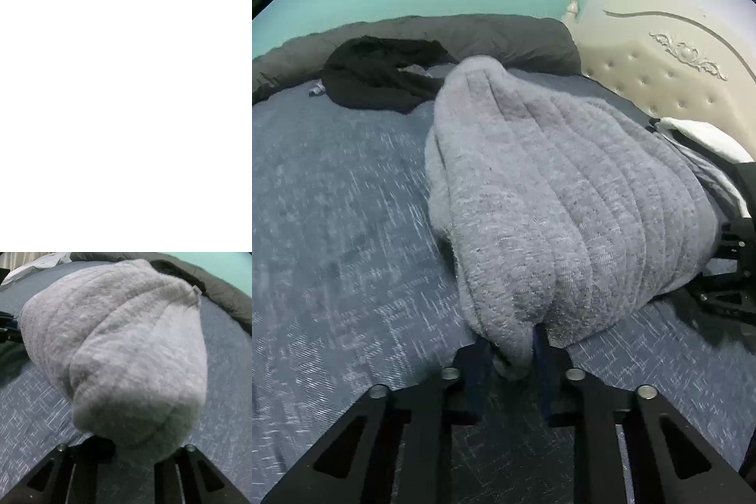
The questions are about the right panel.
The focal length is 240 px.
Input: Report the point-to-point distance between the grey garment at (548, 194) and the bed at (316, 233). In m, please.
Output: 0.169
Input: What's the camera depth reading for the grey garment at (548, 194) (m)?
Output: 0.120
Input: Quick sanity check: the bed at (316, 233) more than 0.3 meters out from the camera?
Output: nope
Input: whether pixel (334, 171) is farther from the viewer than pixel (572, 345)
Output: yep
